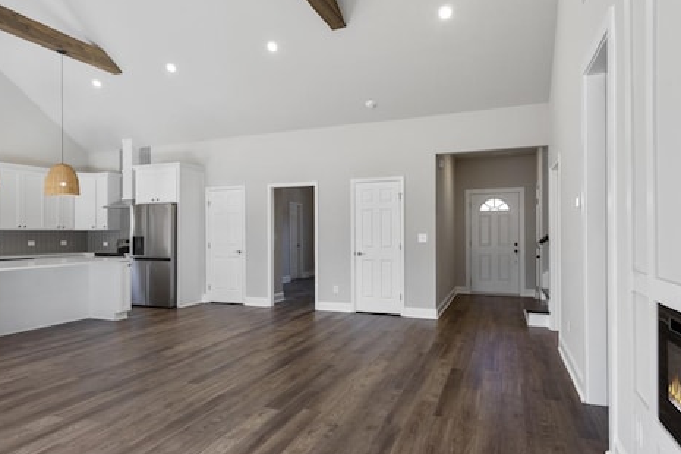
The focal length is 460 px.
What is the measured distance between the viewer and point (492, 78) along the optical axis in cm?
592

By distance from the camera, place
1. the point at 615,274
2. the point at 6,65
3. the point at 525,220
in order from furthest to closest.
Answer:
the point at 525,220 > the point at 6,65 > the point at 615,274

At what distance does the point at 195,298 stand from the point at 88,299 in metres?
1.86

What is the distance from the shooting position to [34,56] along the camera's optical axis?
691 cm

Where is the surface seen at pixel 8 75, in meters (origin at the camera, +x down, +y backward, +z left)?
(-2.61, -7.37, 5.72)

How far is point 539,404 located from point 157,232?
6.16 m

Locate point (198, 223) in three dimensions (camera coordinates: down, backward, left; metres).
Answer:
(-0.06, -7.91, 2.54)

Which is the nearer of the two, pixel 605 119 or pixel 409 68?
pixel 605 119

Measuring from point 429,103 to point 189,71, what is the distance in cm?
348

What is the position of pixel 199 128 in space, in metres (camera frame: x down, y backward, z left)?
(-1.71, -7.72, 2.45)

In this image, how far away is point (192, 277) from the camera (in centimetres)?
771

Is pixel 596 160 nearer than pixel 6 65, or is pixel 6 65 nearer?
pixel 596 160

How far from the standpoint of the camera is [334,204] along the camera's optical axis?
721 centimetres

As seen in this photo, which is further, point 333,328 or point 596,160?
point 333,328

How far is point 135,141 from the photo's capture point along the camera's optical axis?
8.38 m

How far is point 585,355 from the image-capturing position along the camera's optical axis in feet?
11.6

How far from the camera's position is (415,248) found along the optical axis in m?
6.78

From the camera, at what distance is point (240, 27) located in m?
5.63

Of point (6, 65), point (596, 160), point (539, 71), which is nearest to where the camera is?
point (596, 160)

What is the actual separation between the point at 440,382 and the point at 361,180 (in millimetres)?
3800

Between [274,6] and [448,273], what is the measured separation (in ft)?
16.7

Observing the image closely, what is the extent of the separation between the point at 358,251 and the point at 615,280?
4588 mm

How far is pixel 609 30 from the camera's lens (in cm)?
268
